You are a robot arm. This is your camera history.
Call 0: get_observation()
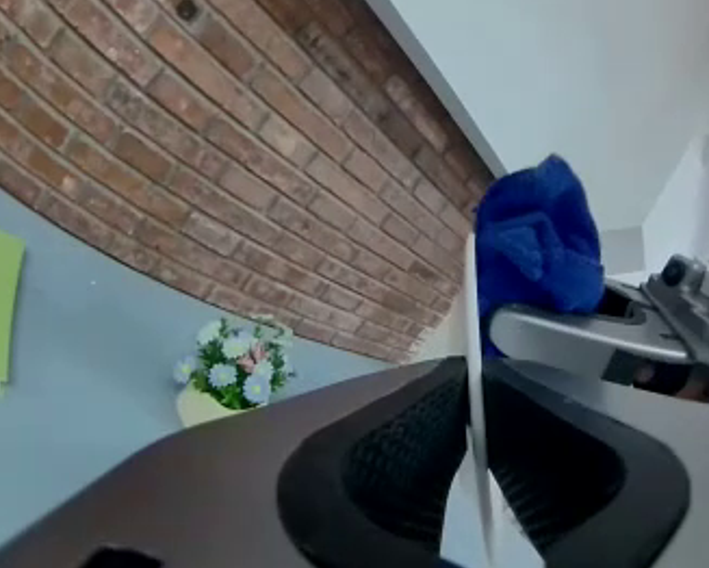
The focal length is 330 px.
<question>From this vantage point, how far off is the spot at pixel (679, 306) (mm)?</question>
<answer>It's roughly 125 millimetres from the lens.</answer>
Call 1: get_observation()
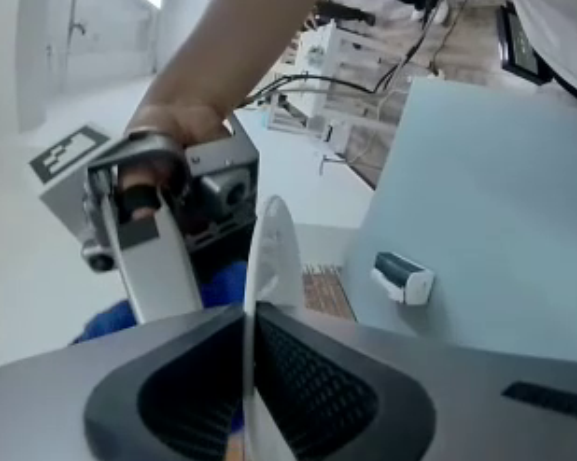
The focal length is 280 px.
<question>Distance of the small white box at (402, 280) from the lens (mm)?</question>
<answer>Roughly 678 millimetres.</answer>
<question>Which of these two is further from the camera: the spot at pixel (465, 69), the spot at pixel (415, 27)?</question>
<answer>Looks like the spot at pixel (415, 27).</answer>
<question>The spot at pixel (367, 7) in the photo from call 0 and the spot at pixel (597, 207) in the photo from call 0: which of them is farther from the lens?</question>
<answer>The spot at pixel (597, 207) in the photo from call 0, I'd say.</answer>
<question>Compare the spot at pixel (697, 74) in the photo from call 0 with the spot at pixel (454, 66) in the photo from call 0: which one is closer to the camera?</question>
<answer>The spot at pixel (454, 66) in the photo from call 0 is closer to the camera.</answer>
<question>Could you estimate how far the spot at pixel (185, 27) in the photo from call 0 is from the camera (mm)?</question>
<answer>424 millimetres.</answer>
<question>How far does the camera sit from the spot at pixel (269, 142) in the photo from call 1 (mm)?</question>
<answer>The depth is 1981 millimetres.</answer>
